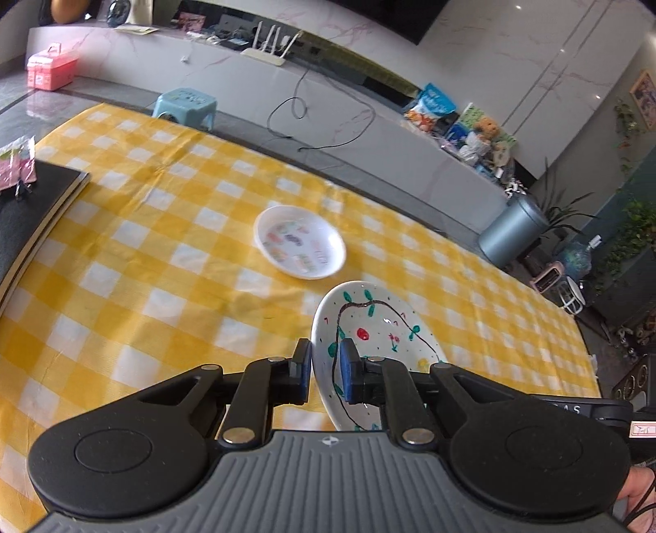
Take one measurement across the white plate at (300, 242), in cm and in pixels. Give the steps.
True span: about 9.8 cm
Edge pixels: (255, 221), (343, 265)
Apparent span = sqrt((343 - 255)^2 + (265 - 221)^2) = 98 px
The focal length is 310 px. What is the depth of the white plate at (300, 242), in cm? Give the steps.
Distance = focal length * true span / apparent span = 310 * 9.8 / 98 = 31.0 cm
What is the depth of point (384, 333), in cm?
19.0
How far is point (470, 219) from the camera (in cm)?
161.0
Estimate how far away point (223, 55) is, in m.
1.030
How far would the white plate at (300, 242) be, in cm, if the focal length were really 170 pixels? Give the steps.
Distance = focal length * true span / apparent span = 170 * 9.8 / 98 = 17.0 cm
